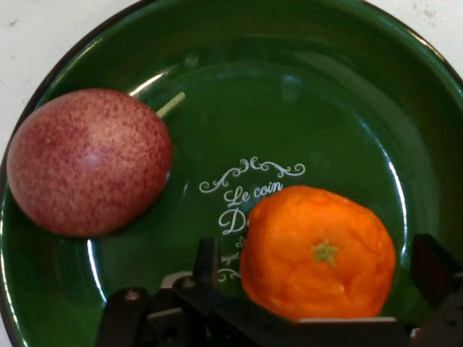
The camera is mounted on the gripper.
In Hebrew reading order, which of the speckled red fruit at column 86, row 163 or the orange at column 318, row 250 would be read first? -> the orange
Sliding the green plate at column 325, row 93 straight sideways out of the frame, which way is the longer trip, right or left? -> left
With scissors working up from the picture's bottom, which of the orange at column 318, row 250 or the speckled red fruit at column 86, row 163 do they reach first? -> the orange
In a frame centered on the speckled red fruit at column 86, row 163 with image x pointing right, is the x coordinate of the orange at column 318, row 250 positive or negative? -> positive
